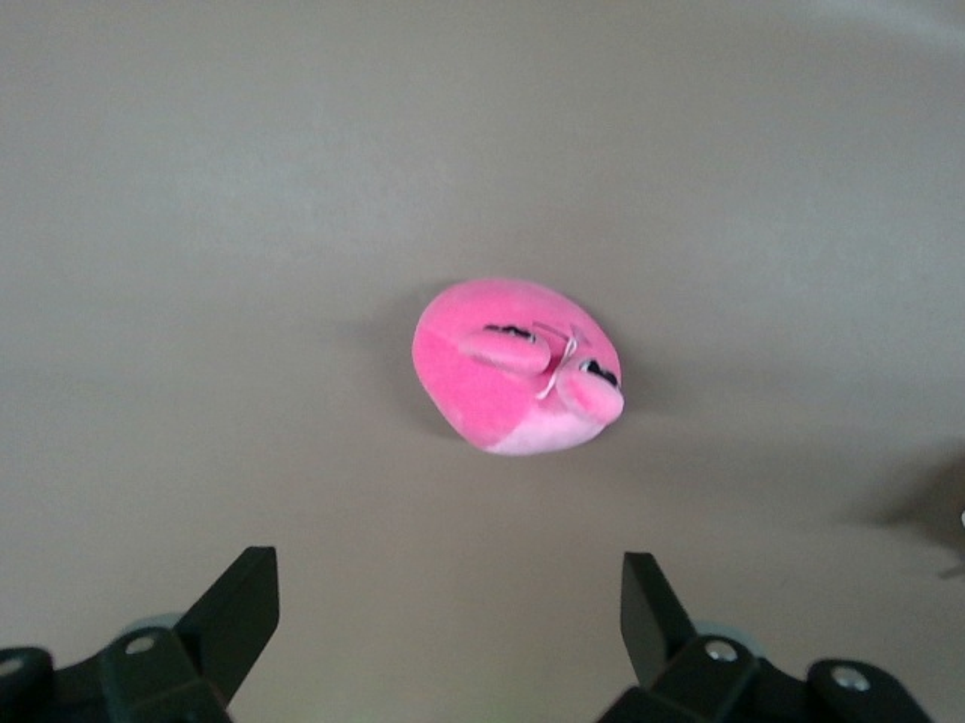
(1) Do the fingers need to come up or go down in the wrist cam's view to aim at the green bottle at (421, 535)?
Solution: No green bottle in view, so I can't say.
(2) Find a pink toy. Give the pixel, then the depth in metres.
Solution: (516, 384), 0.436 m
